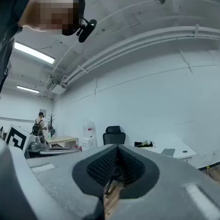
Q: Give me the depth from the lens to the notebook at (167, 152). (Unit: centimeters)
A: 66.5 cm
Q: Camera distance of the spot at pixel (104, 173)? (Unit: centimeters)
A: 7.0 cm
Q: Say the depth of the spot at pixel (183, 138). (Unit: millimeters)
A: 844 mm
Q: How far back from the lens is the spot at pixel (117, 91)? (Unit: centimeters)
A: 173.9 cm
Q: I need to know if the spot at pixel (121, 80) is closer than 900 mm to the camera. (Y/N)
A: N
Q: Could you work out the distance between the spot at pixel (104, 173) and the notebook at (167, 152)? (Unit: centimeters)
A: 106.0 cm
